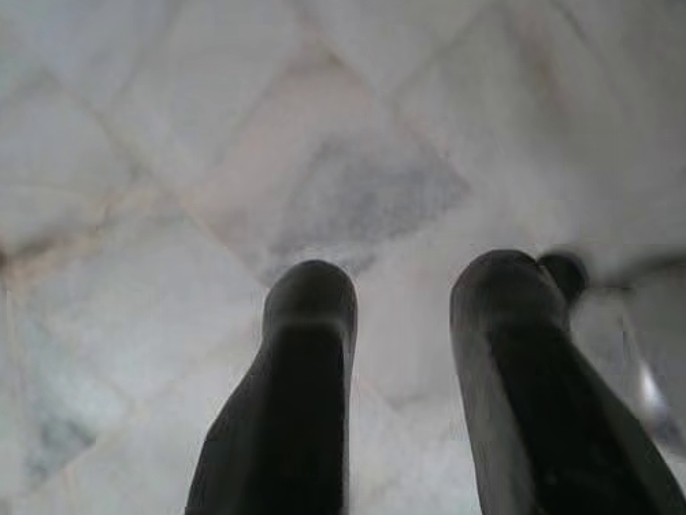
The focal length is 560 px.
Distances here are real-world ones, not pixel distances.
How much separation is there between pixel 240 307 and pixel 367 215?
0.181m

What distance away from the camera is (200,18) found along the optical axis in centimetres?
62.8

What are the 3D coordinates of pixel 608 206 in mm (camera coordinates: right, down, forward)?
(279, -54, 580)

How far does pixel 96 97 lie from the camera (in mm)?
654

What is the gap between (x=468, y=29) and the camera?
588mm

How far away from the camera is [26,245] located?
68.5cm

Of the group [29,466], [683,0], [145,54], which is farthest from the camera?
[29,466]

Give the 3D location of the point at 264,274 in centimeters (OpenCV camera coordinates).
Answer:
(-8.8, 2.0, 64.4)

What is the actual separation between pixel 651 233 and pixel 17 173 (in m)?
0.719

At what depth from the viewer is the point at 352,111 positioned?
0.613m

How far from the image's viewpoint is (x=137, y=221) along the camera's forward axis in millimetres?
662

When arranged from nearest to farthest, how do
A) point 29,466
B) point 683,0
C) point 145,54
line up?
point 683,0 → point 145,54 → point 29,466

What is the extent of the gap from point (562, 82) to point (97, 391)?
2.091 feet

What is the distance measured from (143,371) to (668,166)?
2.066 ft

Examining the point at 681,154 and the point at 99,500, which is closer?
the point at 681,154

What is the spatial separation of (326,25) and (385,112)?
0.373 feet

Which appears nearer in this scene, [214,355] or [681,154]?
[681,154]

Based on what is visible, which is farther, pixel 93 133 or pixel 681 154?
pixel 93 133

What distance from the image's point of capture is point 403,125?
0.606 m

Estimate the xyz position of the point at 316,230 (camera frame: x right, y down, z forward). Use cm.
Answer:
(-2.8, -3.0, 63.0)

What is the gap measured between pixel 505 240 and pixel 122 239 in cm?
43.8

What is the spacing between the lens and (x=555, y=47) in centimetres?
57.7

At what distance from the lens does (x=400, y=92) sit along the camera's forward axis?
0.603 m
